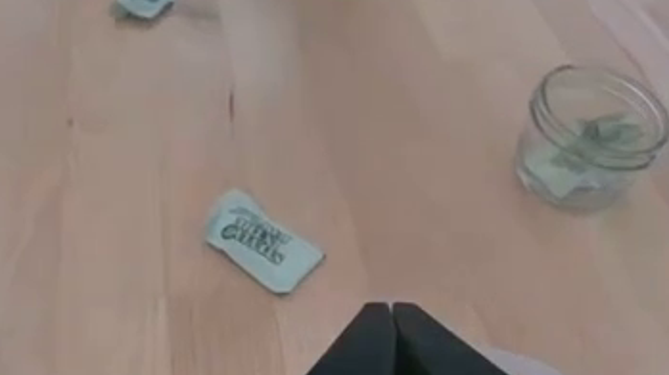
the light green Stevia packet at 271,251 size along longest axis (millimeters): 58
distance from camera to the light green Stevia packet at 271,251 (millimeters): 298
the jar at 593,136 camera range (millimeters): 333
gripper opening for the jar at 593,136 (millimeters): 62
